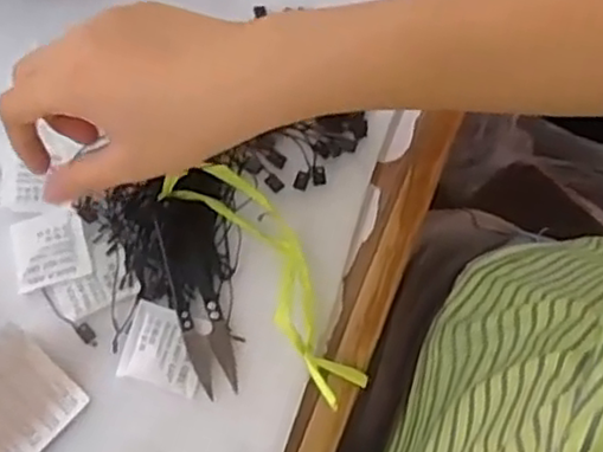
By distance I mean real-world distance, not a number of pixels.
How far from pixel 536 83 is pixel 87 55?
19.2 cm

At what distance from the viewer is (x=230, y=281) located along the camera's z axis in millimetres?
406

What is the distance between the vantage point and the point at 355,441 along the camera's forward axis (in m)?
0.486

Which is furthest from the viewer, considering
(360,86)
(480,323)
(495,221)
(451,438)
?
(495,221)

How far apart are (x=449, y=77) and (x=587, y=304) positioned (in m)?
0.139

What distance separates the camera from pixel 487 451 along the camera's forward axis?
1.169 feet

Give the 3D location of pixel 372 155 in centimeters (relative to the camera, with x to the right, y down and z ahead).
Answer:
(3.8, -3.9, 43.0)

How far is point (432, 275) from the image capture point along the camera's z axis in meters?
0.504

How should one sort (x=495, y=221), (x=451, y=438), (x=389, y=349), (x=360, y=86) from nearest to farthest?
1. (x=360, y=86)
2. (x=451, y=438)
3. (x=389, y=349)
4. (x=495, y=221)

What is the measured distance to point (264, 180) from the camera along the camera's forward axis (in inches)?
16.64

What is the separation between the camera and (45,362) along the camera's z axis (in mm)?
388

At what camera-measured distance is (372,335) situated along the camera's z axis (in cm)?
41.2

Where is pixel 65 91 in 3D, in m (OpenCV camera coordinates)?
(-0.099, -0.056, 0.317)

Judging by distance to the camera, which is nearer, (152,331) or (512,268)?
(152,331)

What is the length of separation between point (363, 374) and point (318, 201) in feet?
0.306

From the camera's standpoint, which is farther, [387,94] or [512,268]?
[512,268]

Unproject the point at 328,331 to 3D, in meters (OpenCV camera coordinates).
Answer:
(0.014, 0.054, 0.406)

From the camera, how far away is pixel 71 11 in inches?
17.53

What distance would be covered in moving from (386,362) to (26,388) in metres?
0.222

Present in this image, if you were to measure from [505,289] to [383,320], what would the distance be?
7.0cm

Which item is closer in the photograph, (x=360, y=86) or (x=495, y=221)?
(x=360, y=86)

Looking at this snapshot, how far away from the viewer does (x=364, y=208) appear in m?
0.427

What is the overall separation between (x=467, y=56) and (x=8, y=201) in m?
0.247
